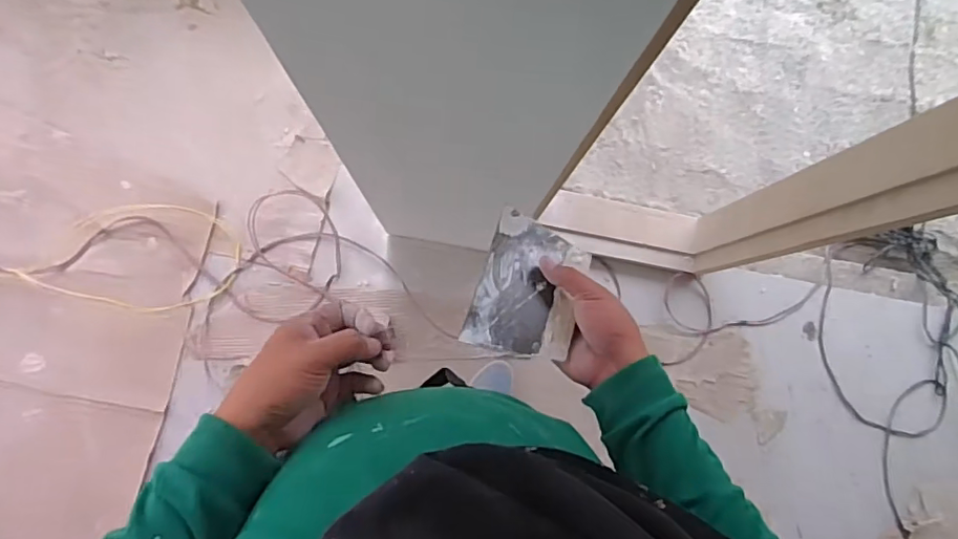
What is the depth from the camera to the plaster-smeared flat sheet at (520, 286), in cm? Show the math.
Edge pixels: (553, 230), (508, 355)
True size across the line of sight ≈ 12.5 cm
Apparent size = √((553 - 508)² + (355 - 230)²) = 133 px
Focal length ≈ 580 px
Distance = focal length × true size / apparent size = 580 × 12.5 / 133 = 54.5 cm
